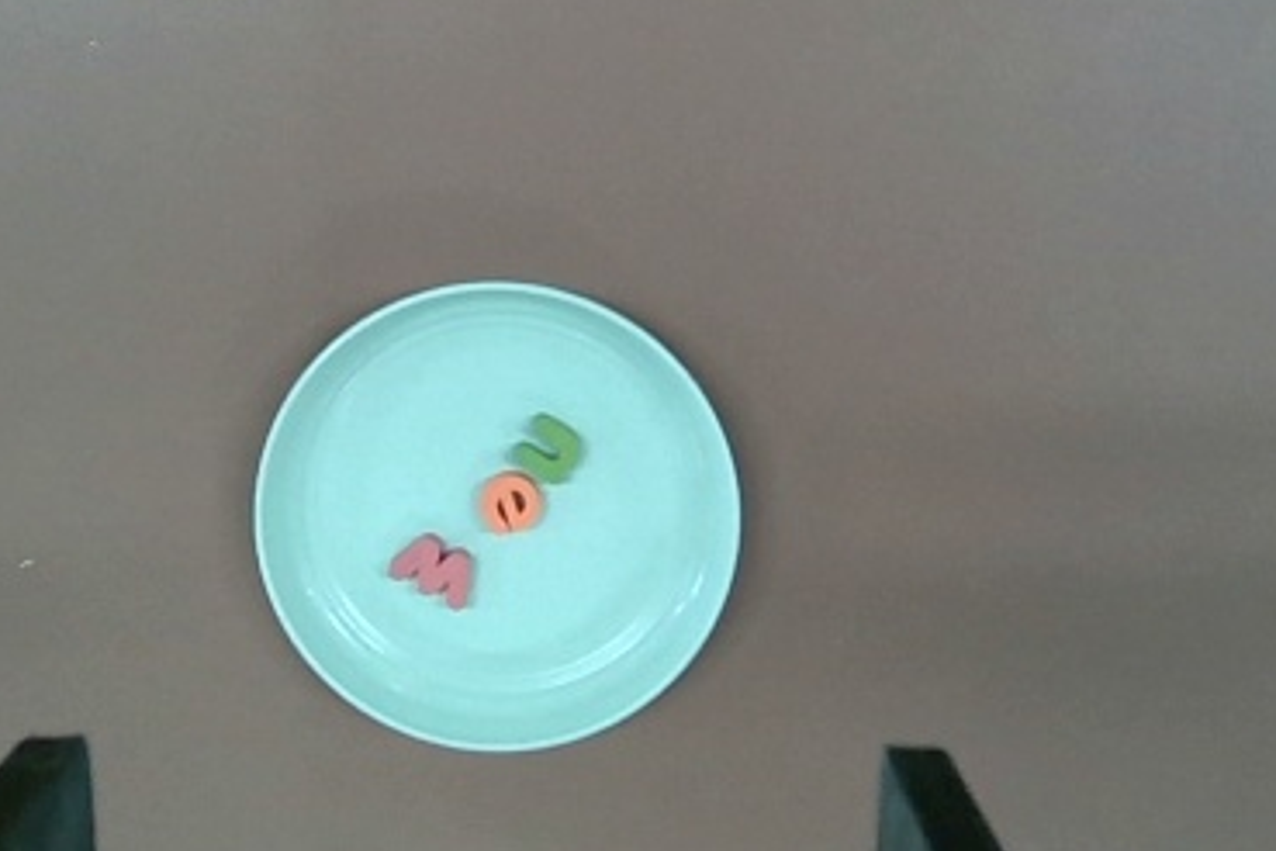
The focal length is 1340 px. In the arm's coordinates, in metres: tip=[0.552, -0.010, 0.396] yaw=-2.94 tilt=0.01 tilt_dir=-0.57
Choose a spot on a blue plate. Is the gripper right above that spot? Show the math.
Blue plate: pixel (596, 603)
Going straight down, the gripper lands at: (559, 333)
Gap right in the picture ≈ 0.014 m
Gap up in the picture ≈ -0.117 m
Picture right, in the arm's axes = (cos(yaw), sin(yaw)) = (cos(-2.94), sin(-2.94)) = (-0.980, -0.200)
Picture up, in the arm's axes = (-sin(yaw), cos(yaw)) = (0.200, -0.980)
Move = gap right · picture right + gap up · picture up = 0.014 · (-0.980, -0.200) + (-0.117) · (0.200, -0.980) = (-0.037, 0.112) m
Target = tip + move = (0.552, -0.010) + (-0.037, 0.112) = (0.515, 0.102) m
Length of the move = √((-0.037)² + 0.112²) = 0.118 m
Lined up (within 0.02 m)? 0.118 ≥ 0.02, so no
